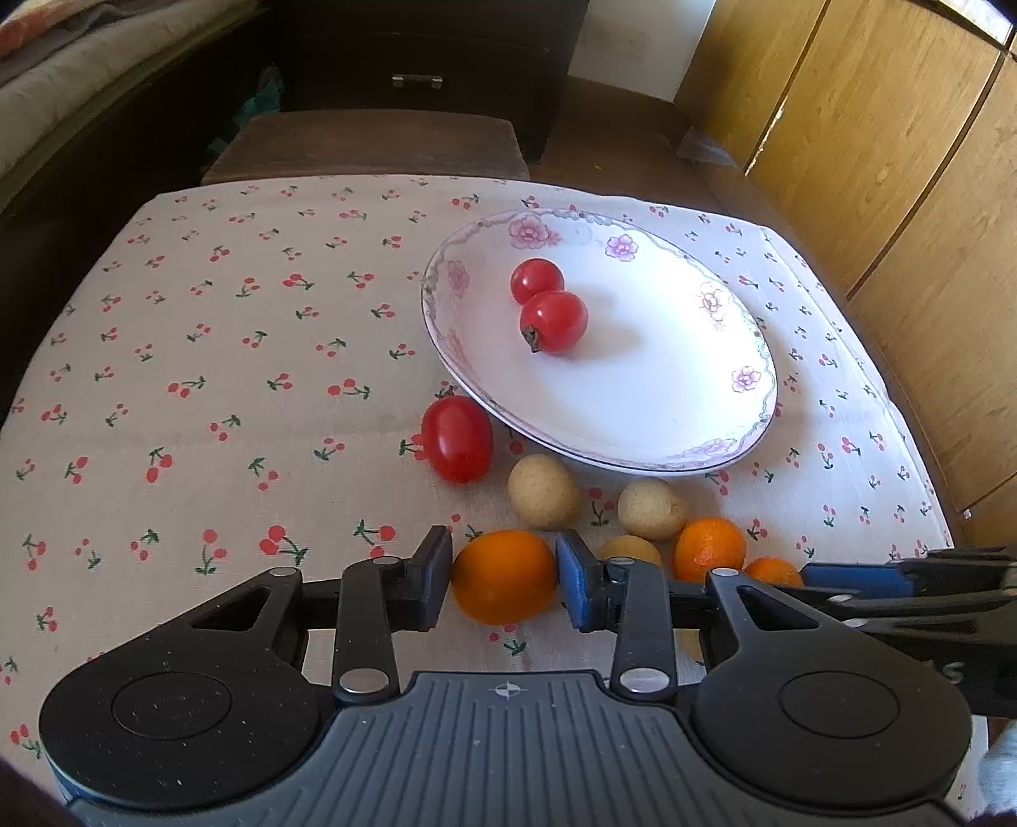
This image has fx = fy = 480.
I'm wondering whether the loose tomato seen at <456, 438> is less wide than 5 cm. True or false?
true
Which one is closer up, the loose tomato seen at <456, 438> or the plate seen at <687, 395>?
the loose tomato
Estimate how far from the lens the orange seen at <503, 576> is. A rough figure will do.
13 cm
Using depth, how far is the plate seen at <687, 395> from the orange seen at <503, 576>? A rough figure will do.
15 cm
